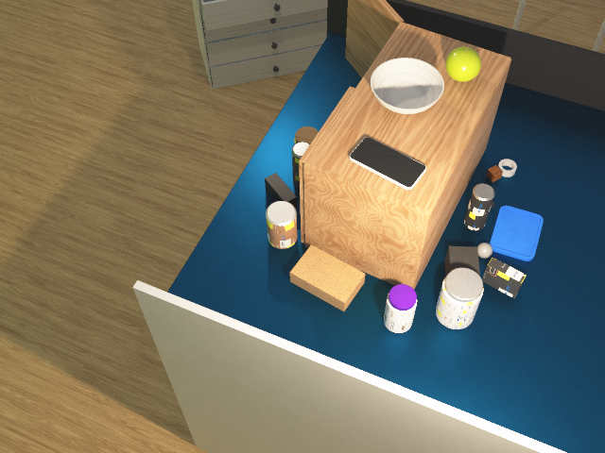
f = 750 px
What is the Euclidean distance between the jar seen at [459, 298] and the can seen at [282, 225]? Give it in m. Leave out the unit. 0.45
Work out how far the box seen at [503, 277] is from the tray seen at [516, 233]. Give it in m. Leave out the unit. 0.18
Tell me if the jar seen at [459, 298] is beyond 0.7 m from the camera. (Y/N) Y.
Let me check the distance from the surface at [411, 257] to the surface at [156, 308]. Give it in m. Leave out the unit. 0.58
